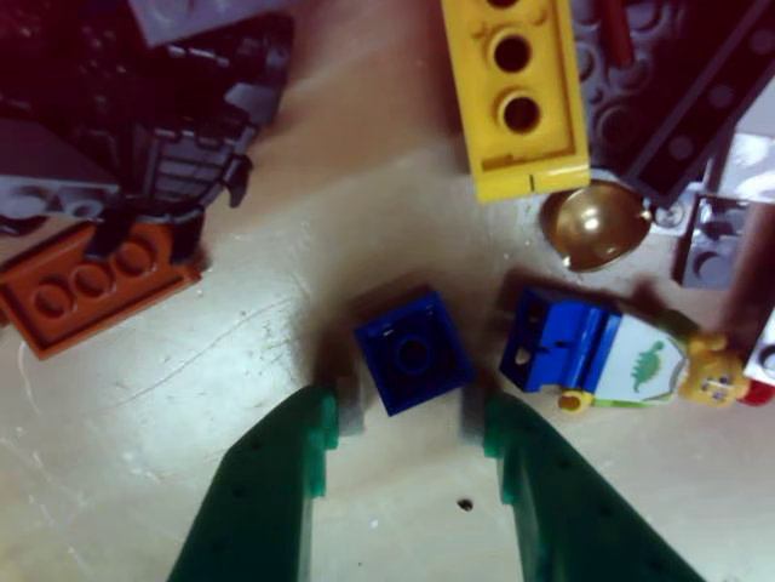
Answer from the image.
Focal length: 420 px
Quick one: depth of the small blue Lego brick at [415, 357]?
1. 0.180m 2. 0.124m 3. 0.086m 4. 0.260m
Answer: 2
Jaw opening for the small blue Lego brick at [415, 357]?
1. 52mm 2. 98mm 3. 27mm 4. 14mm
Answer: 3
